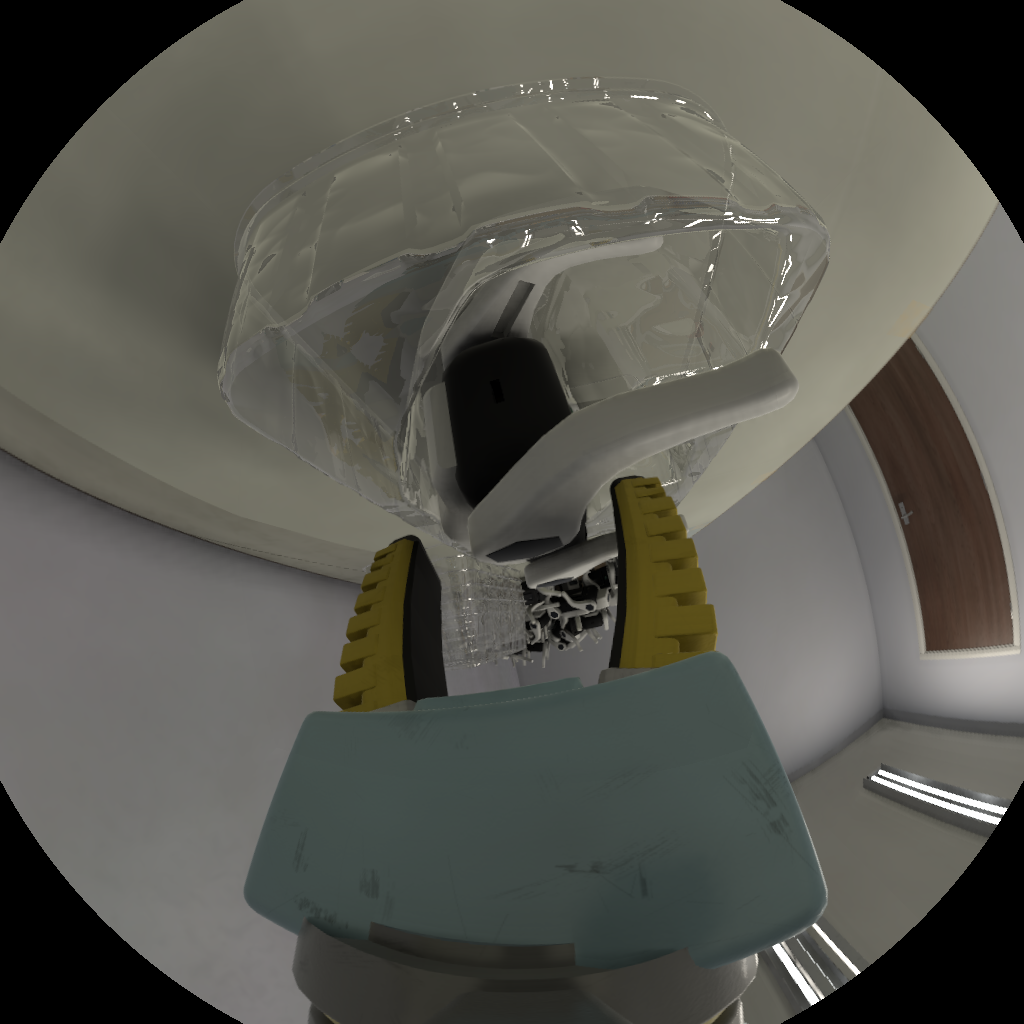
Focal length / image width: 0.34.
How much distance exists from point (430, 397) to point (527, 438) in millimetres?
40

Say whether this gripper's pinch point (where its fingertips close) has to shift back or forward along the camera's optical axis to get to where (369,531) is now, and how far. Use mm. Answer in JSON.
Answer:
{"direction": "forward", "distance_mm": 208}

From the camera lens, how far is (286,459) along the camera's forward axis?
19.5 centimetres

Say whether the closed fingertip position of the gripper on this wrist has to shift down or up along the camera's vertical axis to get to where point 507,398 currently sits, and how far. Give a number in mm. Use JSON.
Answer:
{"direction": "up", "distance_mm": 43}

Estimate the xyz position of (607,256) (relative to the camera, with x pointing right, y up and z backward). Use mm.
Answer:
(29, 78, -84)

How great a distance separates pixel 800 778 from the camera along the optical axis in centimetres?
132.3

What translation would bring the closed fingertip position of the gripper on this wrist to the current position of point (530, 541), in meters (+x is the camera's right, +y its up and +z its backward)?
(0.002, 0.005, 0.052)

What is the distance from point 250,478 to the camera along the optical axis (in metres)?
0.200

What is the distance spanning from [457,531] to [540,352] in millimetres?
66

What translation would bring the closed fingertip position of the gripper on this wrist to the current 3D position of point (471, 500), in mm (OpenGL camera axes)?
(-14, 15, 42)

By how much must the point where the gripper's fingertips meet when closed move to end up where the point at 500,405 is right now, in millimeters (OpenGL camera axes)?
(-6, 41, 48)

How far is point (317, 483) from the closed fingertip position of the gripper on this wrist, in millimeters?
179

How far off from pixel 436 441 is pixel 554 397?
0.121ft

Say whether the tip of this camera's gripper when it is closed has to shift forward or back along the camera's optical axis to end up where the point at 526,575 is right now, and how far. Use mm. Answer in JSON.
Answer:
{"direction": "forward", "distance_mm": 47}

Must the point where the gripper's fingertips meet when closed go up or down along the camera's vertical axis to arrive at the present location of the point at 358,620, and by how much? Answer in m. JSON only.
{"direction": "down", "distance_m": 0.021}

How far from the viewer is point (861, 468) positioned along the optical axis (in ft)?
5.236

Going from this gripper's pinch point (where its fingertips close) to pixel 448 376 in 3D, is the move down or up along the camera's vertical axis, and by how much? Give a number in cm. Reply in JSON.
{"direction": "up", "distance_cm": 5.5}

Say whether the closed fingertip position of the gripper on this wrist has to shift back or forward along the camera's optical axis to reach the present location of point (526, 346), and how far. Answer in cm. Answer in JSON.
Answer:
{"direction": "back", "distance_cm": 4.1}

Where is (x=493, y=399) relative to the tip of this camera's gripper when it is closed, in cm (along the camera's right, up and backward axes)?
(-0.8, 4.3, 4.7)

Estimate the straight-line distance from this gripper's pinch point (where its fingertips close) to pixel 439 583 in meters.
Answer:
0.040
